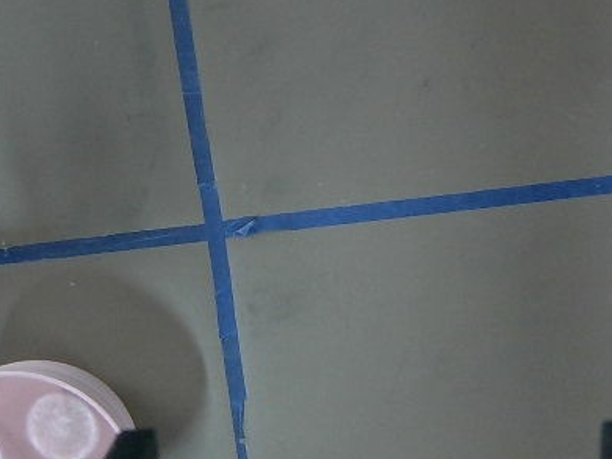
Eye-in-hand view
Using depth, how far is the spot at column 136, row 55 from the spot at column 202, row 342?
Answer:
Roughly 16.3 centimetres
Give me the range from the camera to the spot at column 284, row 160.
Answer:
Roughly 39.1 centimetres
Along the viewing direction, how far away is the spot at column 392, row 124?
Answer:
Roughly 38.4 centimetres
